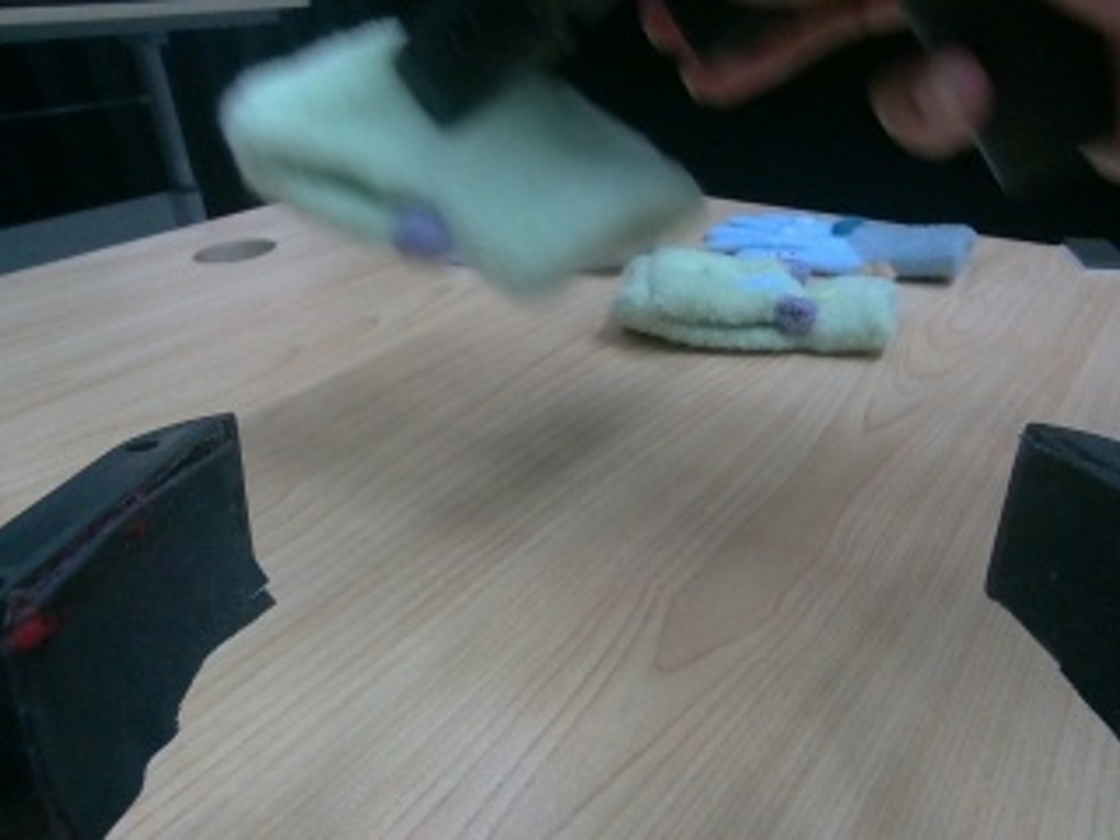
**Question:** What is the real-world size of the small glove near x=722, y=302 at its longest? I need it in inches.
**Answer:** 4.3 in.

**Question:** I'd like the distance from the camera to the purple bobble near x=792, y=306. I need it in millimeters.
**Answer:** 300 mm.

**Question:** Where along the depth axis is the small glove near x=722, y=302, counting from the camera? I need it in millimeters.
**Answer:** 303 mm.

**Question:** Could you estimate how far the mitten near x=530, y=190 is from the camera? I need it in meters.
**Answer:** 0.182 m.

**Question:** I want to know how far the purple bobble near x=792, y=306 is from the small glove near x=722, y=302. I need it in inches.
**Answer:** 1.1 in.

